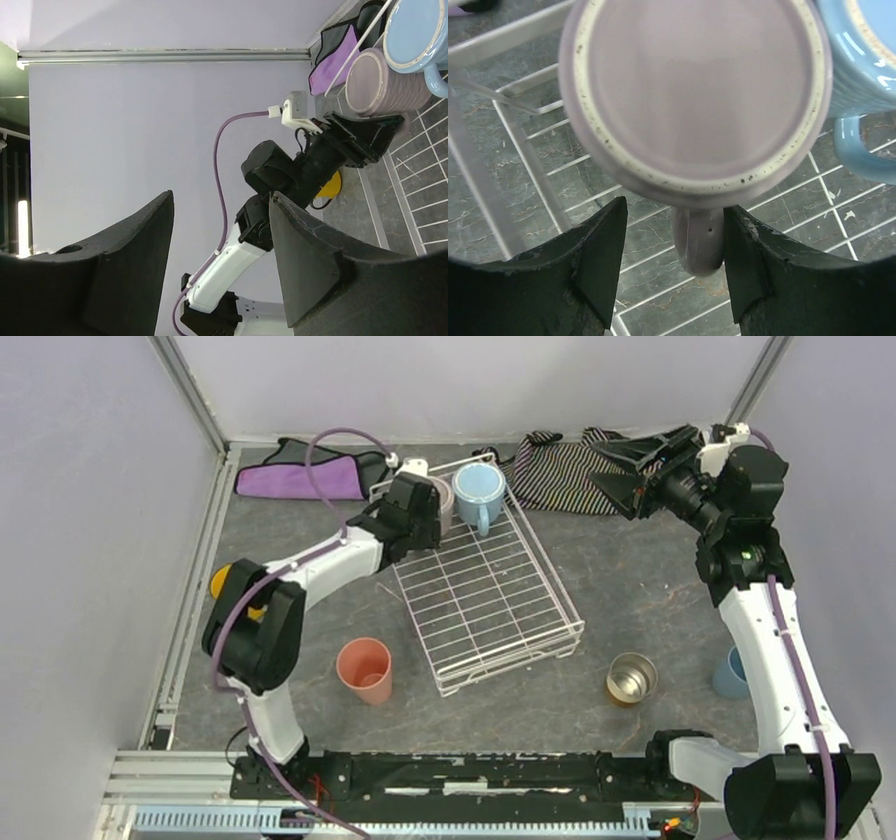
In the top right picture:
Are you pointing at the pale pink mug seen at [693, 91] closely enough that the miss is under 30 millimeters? nope
